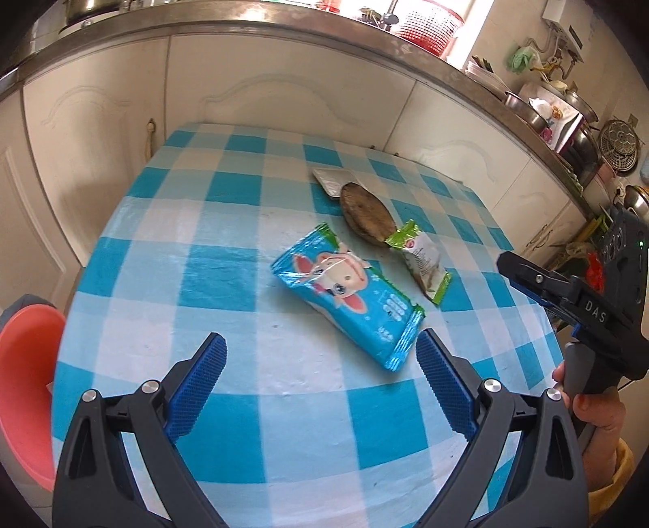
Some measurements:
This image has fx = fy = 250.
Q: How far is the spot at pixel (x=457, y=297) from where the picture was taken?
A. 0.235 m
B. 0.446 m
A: A
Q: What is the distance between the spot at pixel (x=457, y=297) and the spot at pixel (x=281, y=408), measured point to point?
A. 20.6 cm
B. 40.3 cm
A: A
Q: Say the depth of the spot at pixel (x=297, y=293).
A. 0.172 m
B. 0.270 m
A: A
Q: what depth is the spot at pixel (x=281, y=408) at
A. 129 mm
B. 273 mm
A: A
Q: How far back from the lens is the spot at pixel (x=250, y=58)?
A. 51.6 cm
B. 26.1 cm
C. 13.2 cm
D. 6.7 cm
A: B
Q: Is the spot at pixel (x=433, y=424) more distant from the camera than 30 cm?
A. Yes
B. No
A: B
